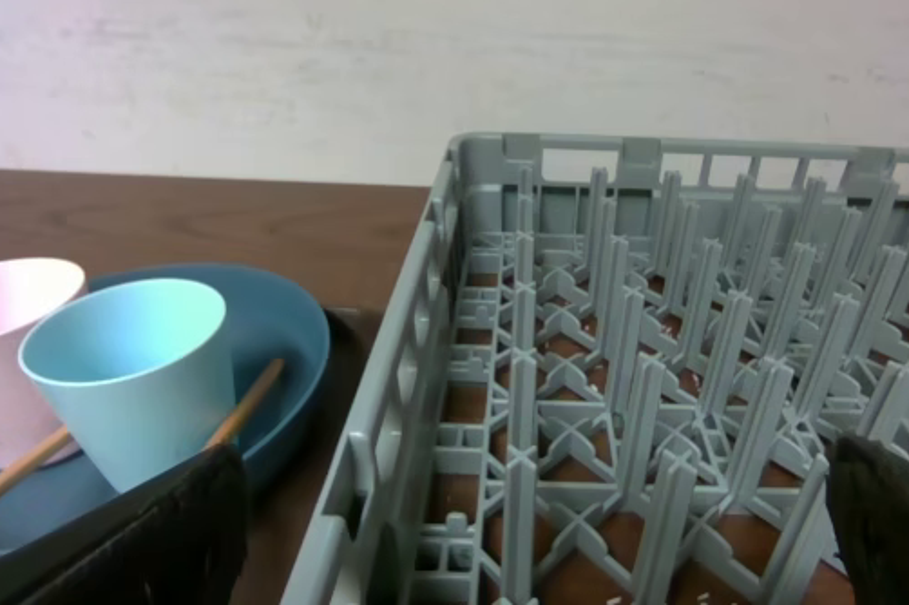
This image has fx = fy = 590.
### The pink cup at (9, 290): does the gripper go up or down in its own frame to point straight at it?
down

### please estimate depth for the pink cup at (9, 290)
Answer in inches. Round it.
~12 inches

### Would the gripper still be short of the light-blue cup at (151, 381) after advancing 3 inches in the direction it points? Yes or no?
yes

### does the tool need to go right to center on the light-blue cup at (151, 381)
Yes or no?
no

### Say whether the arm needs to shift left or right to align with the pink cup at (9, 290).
left

